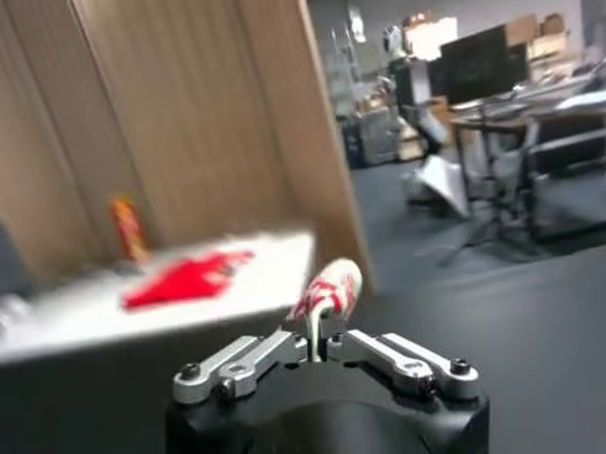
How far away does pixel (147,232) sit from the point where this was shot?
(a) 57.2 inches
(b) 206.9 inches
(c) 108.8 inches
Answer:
(a) 57.2 inches
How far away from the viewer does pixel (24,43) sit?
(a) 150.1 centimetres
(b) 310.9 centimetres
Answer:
(a) 150.1 centimetres
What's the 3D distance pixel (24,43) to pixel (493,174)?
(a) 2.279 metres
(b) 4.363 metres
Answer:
(a) 2.279 metres
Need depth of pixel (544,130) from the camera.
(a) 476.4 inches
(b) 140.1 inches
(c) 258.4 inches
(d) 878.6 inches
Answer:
(b) 140.1 inches
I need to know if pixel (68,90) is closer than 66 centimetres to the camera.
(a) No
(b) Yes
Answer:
(a) No
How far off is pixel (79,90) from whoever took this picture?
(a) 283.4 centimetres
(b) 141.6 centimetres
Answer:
(b) 141.6 centimetres
